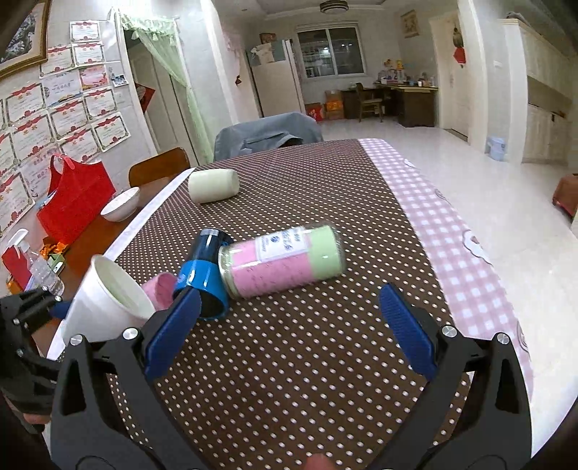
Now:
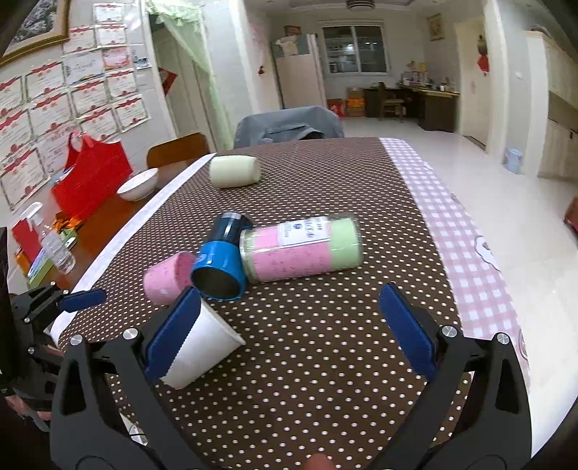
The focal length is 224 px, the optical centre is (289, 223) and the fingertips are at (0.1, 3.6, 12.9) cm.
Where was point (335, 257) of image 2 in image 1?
[315, 267]
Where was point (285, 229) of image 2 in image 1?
[262, 242]
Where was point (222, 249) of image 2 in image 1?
[201, 268]
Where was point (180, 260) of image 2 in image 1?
[162, 281]
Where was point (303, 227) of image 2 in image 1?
[281, 240]
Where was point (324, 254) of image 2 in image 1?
[304, 266]
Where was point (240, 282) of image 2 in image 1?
[222, 300]
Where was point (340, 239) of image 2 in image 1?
[320, 249]
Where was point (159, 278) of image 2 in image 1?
[143, 300]
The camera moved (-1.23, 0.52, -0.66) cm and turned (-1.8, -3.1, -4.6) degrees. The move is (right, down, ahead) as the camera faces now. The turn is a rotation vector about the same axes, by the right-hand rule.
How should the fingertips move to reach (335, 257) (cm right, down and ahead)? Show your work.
In image 1: (315, 267)
Lens distortion: small
With the camera's turn undone = (315, 267) rotated by (1.8, 3.1, 4.6) degrees = (324, 262)
Parallax in x = 324 - 335 = -11 px
Pixels from centre = 324 - 289 = 35 px
Depth = (focal length * move right - pixels from centre * move ahead) / parallax = (224 * (-1.23) - 35 * (-0.66)) / (-11) = (-275.52 - (-23.1)) / (-11) = -252.42 / (-11) = 22.9 cm
Right of the camera = (x - centre x) * depth / focal length = (335 - 289) * 22.9 / 224 = 4.7 cm
Down from the camera = (y - centre y) * depth / focal length = (257 - 223) * 22.9 / 224 = 3.5 cm
Offset = (right, down, depth) - fingertips = (4.7, 3.5, 22.9) - (0.1, 3.6, 12.9) = (4.6, -0.1, 10.0) cm
Would closing now pinch that exact spot? no
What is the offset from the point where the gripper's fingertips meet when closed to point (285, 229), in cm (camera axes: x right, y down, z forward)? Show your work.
In image 1: (262, 242)
Lens distortion: small
With the camera's turn undone = (262, 242) rotated by (1.8, 3.1, 4.6) degrees = (273, 233)
Parallax in x = 273 - 285 = -12 px
Pixels from centre = 273 - 289 = -16 px
Depth = (focal length * move right - pixels from centre * move ahead) / parallax = (224 * (-1.23) - (-16) * (-0.66)) / (-12) = (-275.52 - 10.56) / (-12) = -286.08 / (-12) = 23.8 cm
Right of the camera = (x - centre x) * depth / focal length = (285 - 289) * 23.8 / 224 = -0.4 cm
Down from the camera = (y - centre y) * depth / focal length = (229 - 223) * 23.8 / 224 = 0.6 cm
Offset = (right, down, depth) - fingertips = (-0.4, 0.6, 23.8) - (0.1, 3.6, 12.9) = (-0.5, -3.0, 10.9) cm
Would closing now pinch that exact spot? no
